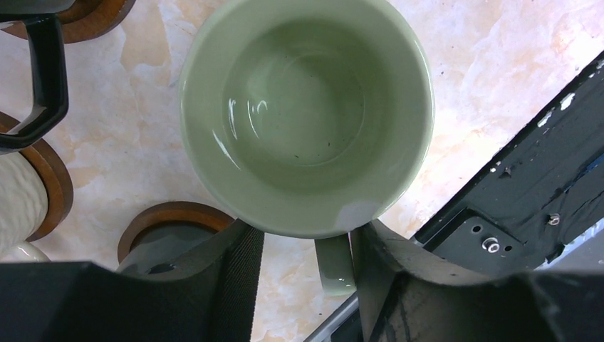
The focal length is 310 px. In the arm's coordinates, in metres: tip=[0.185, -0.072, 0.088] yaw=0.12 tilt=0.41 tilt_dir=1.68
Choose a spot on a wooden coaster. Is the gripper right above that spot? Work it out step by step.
Wooden coaster: at (38, 153)
Where the gripper would land: (306, 149)
Gap right in the picture ≈ -0.178 m
Gap up in the picture ≈ 0.004 m
Picture right, in the arm's axes = (cos(yaw), sin(yaw)) = (cos(0.12), sin(0.12)) = (0.993, 0.120)
Picture up, in the arm's axes = (-sin(yaw), cos(yaw)) = (-0.120, 0.993)
Move = gap right · picture right + gap up · picture up = -0.178 · (0.993, 0.120) + 0.004 · (-0.120, 0.993) = (-0.177, -0.017) m
Target = tip + move = (0.185, -0.072) + (-0.177, -0.017) = (0.008, -0.089) m
Length of the move = √((-0.177)² + (-0.017)²) = 0.178 m
Lined up (within 0.02 m)? 0.178 ≥ 0.02, so no
